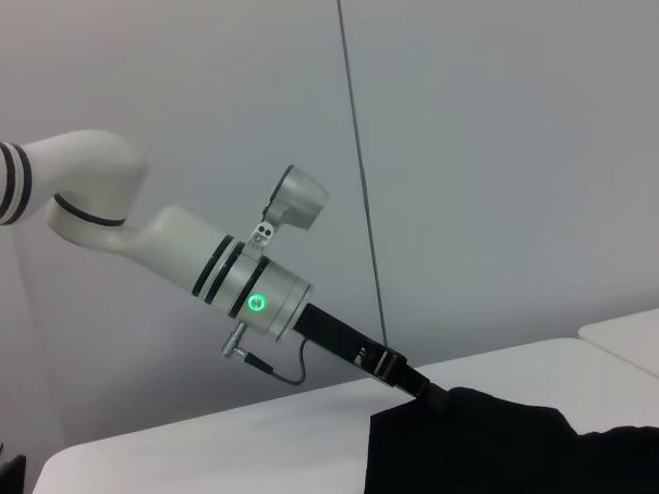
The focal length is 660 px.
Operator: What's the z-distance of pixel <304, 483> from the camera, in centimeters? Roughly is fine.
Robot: The camera is 56 cm from pixel <304, 483>.
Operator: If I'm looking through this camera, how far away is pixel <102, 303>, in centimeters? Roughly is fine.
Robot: The camera is 79 cm from pixel <102, 303>.
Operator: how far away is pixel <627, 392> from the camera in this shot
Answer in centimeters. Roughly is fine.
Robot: The depth is 63 cm.
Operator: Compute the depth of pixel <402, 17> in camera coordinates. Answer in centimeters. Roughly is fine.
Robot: 75 cm from the camera.
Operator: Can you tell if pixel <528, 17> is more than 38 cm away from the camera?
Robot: Yes.
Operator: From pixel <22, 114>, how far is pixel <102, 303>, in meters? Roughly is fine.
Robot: I get 0.23 m.
